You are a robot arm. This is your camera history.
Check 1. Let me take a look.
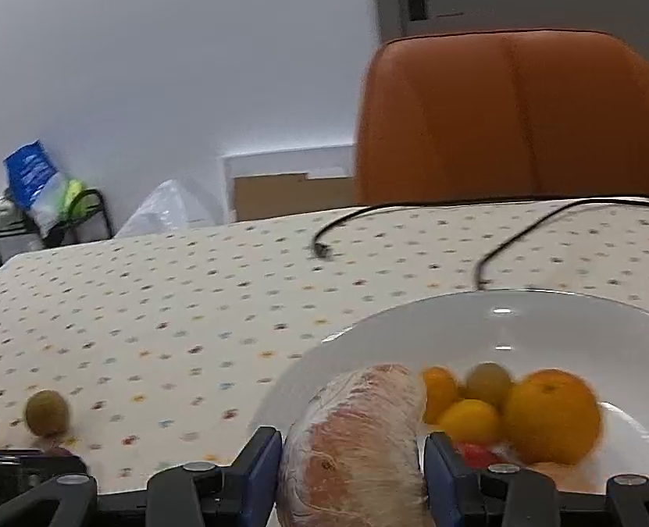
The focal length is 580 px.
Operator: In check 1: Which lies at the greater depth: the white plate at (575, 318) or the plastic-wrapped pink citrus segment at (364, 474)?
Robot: The white plate
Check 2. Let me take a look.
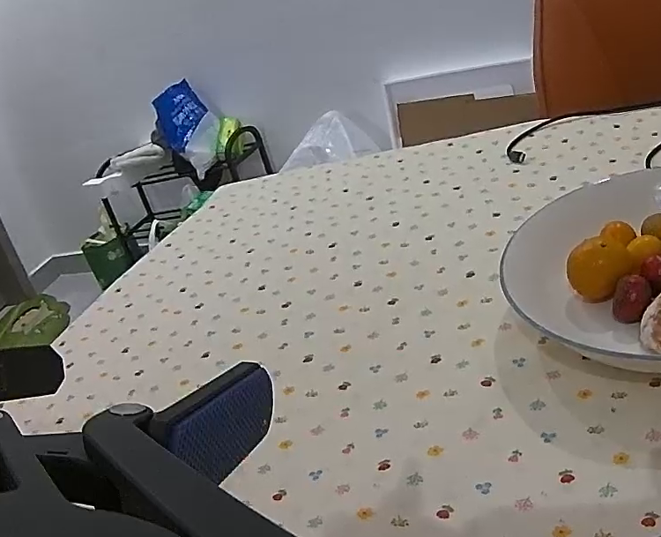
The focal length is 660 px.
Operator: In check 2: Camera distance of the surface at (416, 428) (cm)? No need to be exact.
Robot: 33 centimetres
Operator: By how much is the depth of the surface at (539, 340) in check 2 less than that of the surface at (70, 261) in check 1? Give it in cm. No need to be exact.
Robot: 20 centimetres
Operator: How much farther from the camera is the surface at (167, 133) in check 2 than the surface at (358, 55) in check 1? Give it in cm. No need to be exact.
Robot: 43 centimetres
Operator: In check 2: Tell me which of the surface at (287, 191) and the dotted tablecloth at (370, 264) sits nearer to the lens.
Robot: The dotted tablecloth at (370, 264)
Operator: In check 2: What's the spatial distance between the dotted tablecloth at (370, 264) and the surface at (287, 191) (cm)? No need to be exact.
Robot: 25 centimetres
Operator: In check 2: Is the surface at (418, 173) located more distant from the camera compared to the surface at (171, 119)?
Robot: Nope
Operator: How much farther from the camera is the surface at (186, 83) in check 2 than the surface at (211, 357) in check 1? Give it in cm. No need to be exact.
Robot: 180 centimetres
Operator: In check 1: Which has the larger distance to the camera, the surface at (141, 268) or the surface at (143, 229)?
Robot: The surface at (143, 229)
